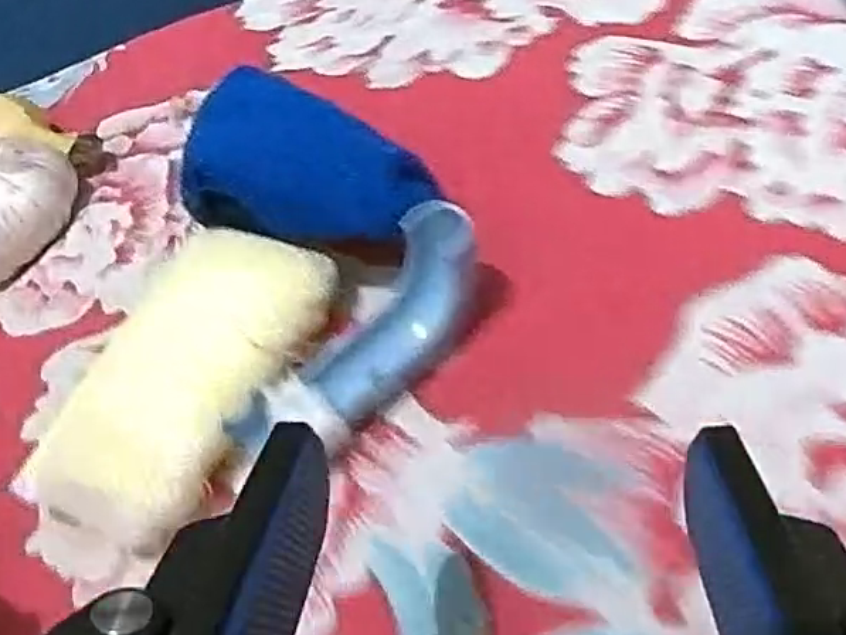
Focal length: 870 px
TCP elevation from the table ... 4.6 centimeters
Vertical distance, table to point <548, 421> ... 0.0 centimeters
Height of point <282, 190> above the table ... 3.6 centimeters
